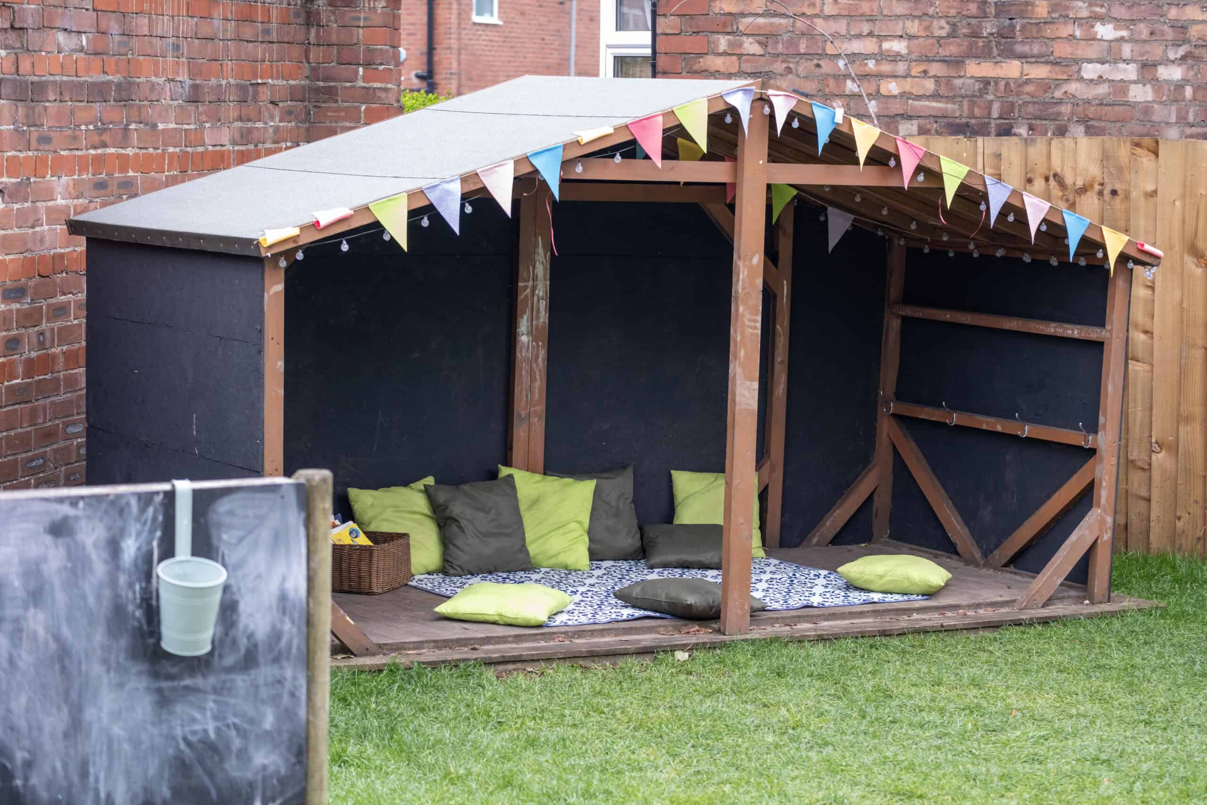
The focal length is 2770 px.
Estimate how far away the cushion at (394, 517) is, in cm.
953.5
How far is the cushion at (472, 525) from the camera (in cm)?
967.2
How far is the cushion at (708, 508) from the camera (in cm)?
1021.2
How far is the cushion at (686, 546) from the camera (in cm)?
1003.3
